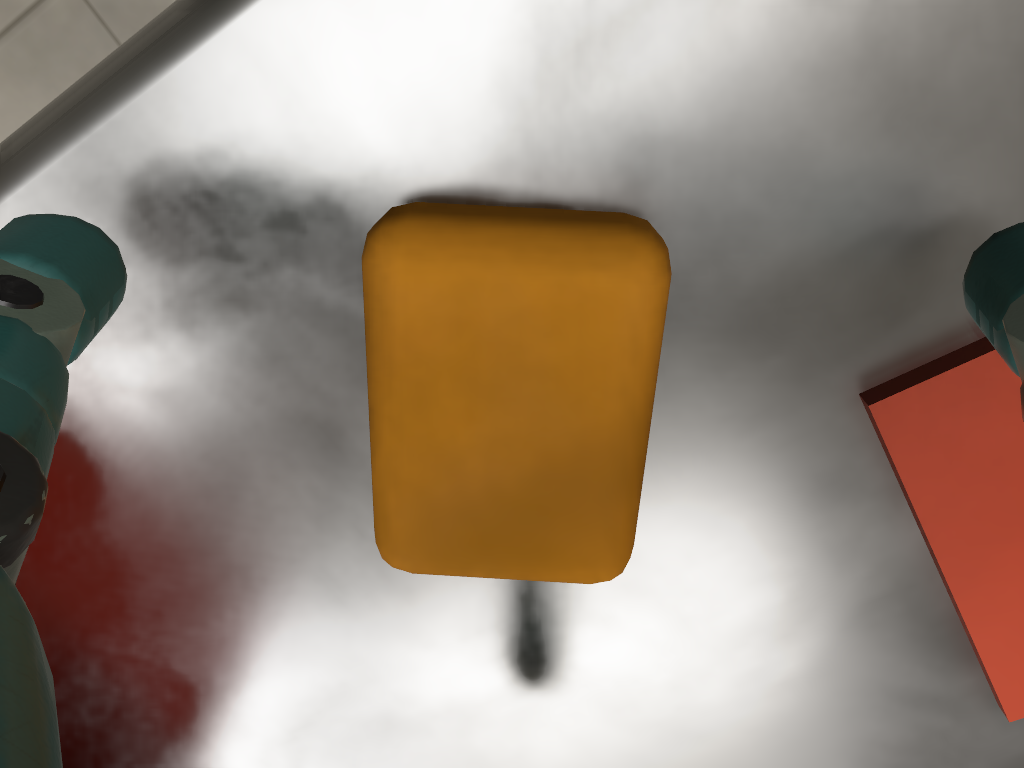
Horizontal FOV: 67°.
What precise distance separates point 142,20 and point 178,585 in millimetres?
955

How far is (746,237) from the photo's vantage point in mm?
134

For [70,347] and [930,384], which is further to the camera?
[930,384]

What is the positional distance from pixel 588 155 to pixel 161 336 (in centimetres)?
8.7

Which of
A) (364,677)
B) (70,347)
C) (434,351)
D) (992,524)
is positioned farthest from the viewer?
(364,677)

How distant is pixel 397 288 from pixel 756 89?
66 mm

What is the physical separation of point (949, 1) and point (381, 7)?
3.44 inches

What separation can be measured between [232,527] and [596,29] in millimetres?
123

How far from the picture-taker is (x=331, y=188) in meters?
0.133

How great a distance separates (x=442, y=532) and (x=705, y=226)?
0.071 meters

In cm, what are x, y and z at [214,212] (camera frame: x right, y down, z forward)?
(-5.3, -3.0, 13.6)

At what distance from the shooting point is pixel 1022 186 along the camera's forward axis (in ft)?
0.421

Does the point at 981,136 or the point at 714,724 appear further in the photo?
the point at 714,724

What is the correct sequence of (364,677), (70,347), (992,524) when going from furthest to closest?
(364,677) → (992,524) → (70,347)

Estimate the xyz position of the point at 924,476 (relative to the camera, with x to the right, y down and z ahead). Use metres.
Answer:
(0.080, 0.018, 0.148)

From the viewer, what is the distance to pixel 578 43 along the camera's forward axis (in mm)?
122

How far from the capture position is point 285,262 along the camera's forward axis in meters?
0.140

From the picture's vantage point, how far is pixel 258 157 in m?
0.131

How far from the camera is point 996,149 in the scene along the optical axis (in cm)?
12.6

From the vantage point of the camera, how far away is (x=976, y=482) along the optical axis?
0.148 metres

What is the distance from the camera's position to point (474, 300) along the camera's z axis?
11.8 centimetres

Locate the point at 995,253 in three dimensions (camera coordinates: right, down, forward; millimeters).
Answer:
(67, -18, 107)

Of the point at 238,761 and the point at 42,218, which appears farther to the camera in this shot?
the point at 238,761
